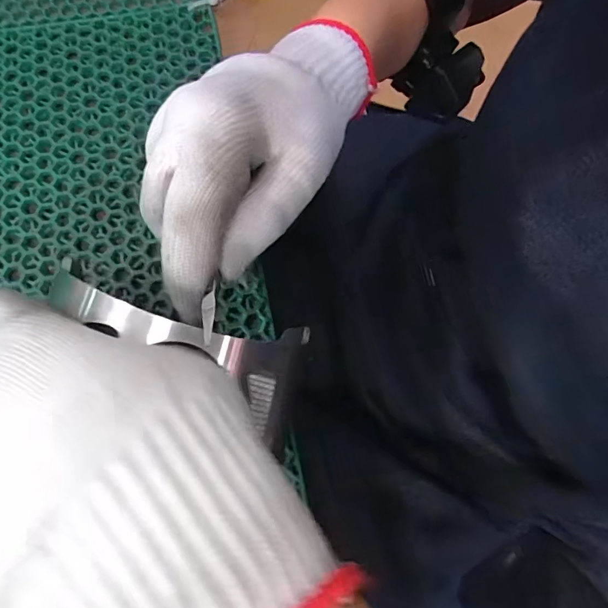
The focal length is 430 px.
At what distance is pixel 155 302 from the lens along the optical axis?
25.1 centimetres

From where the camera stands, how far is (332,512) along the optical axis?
443mm

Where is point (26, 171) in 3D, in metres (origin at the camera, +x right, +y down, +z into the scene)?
(-0.180, -0.086, 0.248)

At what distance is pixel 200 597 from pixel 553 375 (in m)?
0.170

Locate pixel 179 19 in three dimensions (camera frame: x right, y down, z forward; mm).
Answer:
(-93, -211, 278)

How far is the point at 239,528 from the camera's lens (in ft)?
0.317

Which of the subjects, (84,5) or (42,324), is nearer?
(42,324)

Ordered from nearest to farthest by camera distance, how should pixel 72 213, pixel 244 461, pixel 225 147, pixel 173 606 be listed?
pixel 173 606 → pixel 244 461 → pixel 225 147 → pixel 72 213

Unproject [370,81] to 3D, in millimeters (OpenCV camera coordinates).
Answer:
(33, -113, 205)

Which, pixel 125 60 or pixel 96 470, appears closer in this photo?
pixel 96 470

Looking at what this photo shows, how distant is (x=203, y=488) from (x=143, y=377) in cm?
3.2

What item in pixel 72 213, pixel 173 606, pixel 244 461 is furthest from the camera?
pixel 72 213

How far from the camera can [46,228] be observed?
0.807 feet

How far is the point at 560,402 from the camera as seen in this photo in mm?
204

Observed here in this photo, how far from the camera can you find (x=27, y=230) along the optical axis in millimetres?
244

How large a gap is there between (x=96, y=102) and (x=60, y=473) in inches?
10.10

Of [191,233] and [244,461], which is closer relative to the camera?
[244,461]

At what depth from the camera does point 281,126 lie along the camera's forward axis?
0.506 ft

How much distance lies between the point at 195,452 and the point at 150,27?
0.996ft

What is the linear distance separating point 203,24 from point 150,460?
0.303 m

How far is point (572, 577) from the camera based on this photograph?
145 millimetres

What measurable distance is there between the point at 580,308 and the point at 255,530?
148mm

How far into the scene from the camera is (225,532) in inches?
3.75
